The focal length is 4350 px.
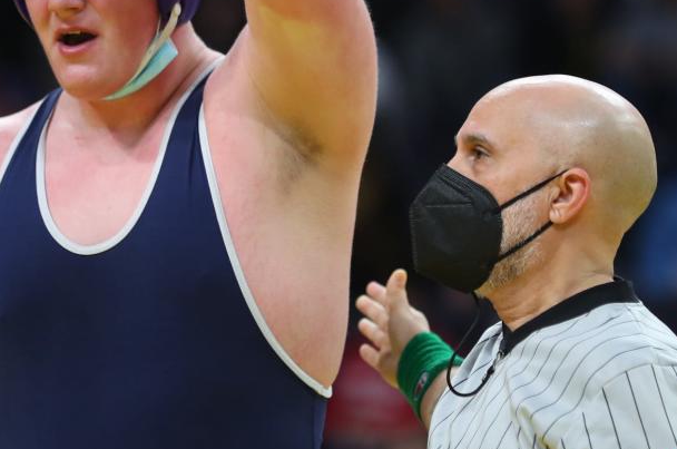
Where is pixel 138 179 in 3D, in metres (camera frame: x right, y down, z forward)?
(-0.31, -0.07, 6.68)

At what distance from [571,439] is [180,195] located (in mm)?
942

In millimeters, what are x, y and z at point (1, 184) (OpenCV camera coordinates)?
(-536, -64, 6907)

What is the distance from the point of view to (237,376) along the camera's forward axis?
643cm

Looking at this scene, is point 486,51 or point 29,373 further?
point 486,51

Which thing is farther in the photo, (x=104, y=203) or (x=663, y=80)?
(x=663, y=80)

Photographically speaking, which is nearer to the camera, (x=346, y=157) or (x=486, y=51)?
(x=346, y=157)

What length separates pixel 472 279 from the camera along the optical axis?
6506 mm

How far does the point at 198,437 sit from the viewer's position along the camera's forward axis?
6.40 m

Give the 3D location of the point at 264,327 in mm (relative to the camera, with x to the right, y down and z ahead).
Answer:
(-110, 152, 6457)

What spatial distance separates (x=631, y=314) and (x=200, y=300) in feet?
2.15

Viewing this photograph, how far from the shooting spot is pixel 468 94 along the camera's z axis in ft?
69.2

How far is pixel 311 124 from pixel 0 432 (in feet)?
2.27

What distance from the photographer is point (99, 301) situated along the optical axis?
650 centimetres

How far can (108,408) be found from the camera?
645 cm

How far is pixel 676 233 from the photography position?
63.1ft

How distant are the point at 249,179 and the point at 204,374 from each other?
332 millimetres

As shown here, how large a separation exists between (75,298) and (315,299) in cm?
36

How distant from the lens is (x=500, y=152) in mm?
6488

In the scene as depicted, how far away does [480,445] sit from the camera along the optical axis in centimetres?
622

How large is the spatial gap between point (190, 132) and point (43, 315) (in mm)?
389
